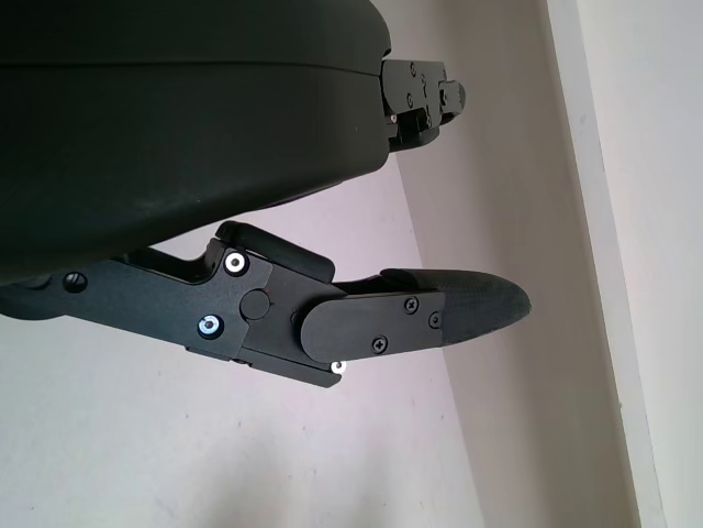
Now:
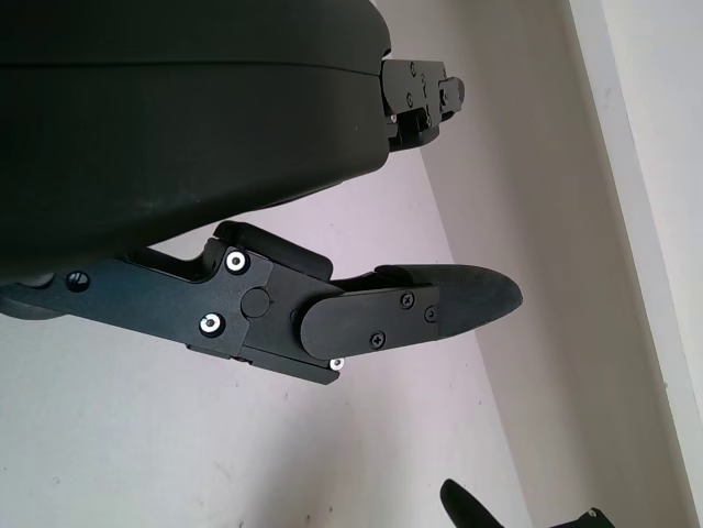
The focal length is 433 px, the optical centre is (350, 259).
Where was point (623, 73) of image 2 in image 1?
[598, 100]
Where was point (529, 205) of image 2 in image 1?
[501, 224]
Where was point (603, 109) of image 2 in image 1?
[577, 135]
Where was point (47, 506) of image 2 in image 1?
out of view
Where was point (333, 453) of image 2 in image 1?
[287, 480]
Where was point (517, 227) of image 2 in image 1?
[488, 245]
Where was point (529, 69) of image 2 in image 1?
[508, 89]
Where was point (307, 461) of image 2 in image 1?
[258, 491]
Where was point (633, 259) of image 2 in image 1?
[598, 283]
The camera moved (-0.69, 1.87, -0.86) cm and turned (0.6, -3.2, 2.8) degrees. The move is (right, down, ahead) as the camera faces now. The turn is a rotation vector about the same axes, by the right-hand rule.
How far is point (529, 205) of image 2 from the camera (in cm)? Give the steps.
Same point in image 1: (501, 224)
Lens distortion: small
With the camera's turn undone = (501, 224) rotated by (-0.6, 3.2, -2.8) degrees = (527, 220)
Shift in y = 220 - 205 = 15 px
Pixels from centre = 220 - 259 = -39 px
Depth = (focal length * move down - pixels from centre * move ahead) / shift = (433 * 1.87 - (-39) * (-0.86)) / 15 = (809.71 - 33.54) / 15 = 776.17 / 15 = 51.7 cm
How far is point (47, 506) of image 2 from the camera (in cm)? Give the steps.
Same point in image 1: out of view, so can't triangulate
Estimated depth ≈ 14.8 cm
